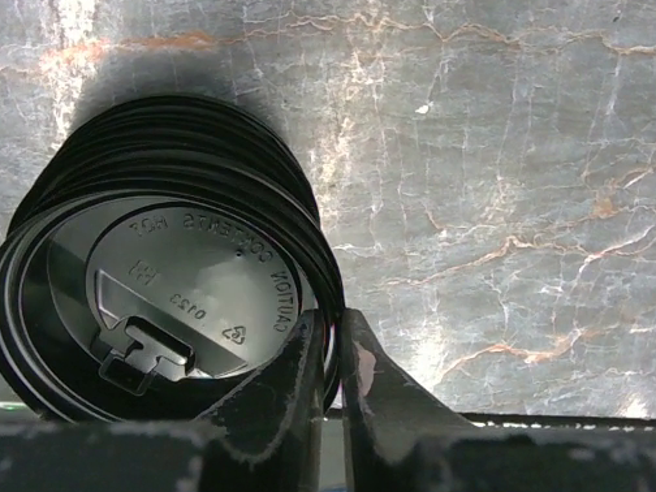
* **sideways offset of the top lid at (188, 290) from fingertips:** Left 41 millimetres
* **axial distance tip to the top lid at (188, 290):** 13 millimetres
